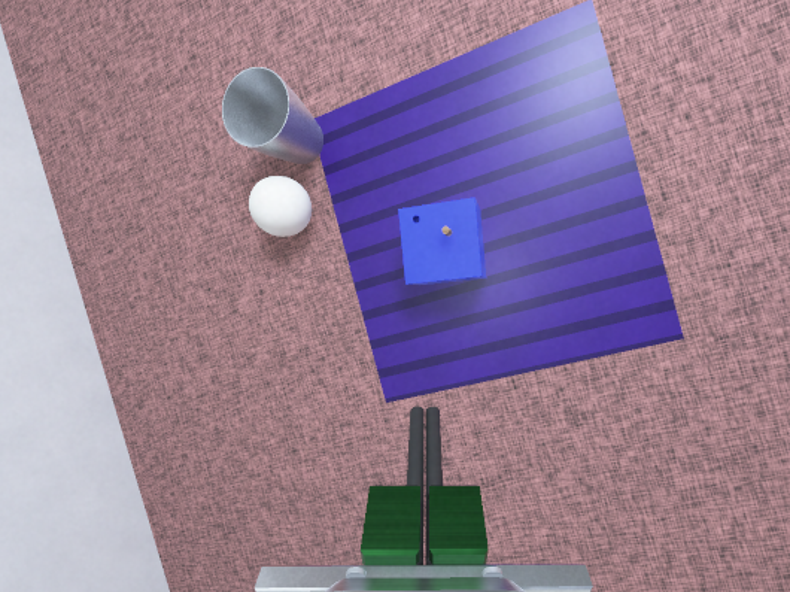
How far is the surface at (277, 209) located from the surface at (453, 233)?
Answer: Around 21.1 centimetres.
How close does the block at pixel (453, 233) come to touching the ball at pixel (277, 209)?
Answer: Around 12.7 centimetres.
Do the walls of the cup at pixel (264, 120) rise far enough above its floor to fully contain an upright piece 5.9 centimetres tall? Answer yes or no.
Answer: Yes.
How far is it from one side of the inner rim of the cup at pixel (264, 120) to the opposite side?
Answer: Around 8.2 centimetres.
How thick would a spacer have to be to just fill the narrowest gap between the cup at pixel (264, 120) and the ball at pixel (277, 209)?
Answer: Around 2.0 centimetres.
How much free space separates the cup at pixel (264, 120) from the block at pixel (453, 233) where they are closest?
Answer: Around 14.7 centimetres.
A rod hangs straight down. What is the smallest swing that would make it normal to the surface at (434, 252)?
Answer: Around 0 deg.
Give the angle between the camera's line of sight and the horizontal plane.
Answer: Around 72 deg.
